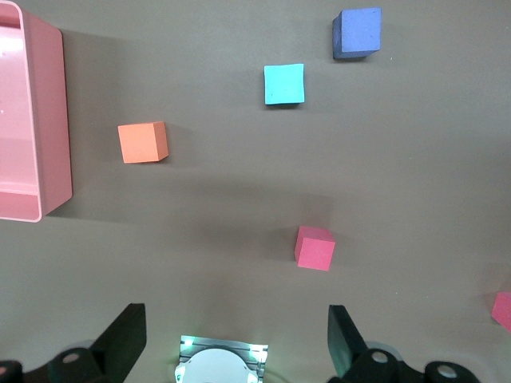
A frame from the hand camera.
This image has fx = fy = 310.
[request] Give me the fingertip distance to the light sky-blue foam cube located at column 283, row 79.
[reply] 40.2 cm
